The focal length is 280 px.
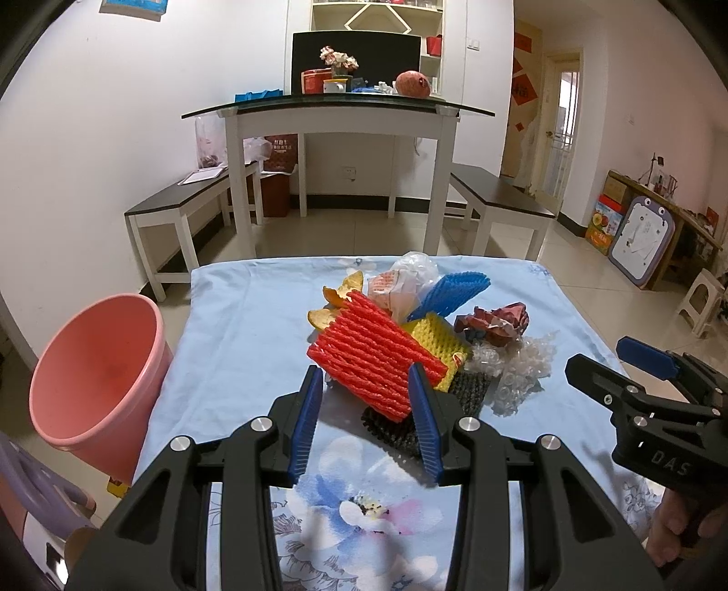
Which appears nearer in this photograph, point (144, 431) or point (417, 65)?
point (144, 431)

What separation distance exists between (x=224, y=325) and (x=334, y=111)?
61.4 centimetres

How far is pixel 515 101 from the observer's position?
2282 millimetres

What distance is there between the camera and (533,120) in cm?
237.8

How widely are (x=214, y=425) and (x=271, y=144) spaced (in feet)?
5.323

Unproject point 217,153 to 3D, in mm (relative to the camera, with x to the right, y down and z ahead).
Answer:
(-886, -873, 1340)

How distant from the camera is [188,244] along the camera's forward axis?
875mm

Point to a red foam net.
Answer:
[373, 359]

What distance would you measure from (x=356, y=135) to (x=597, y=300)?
6.167 feet

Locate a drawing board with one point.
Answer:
(641, 240)

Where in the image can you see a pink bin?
(95, 373)

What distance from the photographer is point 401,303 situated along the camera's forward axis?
10.02 inches

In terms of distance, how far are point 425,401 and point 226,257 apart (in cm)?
151.6

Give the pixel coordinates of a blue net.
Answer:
[448,291]

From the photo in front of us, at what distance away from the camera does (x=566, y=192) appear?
2.138 metres

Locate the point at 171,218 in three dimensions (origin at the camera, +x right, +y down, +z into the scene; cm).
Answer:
(-69.6, -29.2, 79.9)

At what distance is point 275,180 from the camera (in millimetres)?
1639

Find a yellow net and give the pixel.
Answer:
(439, 345)

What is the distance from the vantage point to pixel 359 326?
207 mm

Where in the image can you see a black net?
(396, 428)

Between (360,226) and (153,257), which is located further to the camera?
(360,226)

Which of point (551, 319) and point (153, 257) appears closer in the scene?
point (551, 319)

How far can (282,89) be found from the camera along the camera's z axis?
140.6 cm
